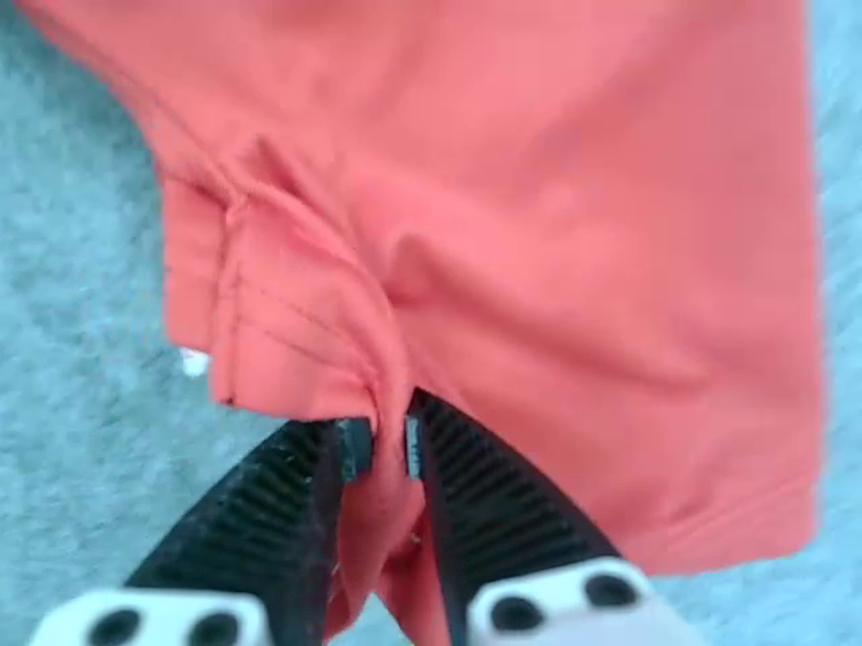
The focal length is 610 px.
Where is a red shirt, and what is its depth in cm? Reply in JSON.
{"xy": [539, 229], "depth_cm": 15.1}
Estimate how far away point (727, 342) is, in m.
0.169
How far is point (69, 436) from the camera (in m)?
0.163
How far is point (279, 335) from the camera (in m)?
0.131
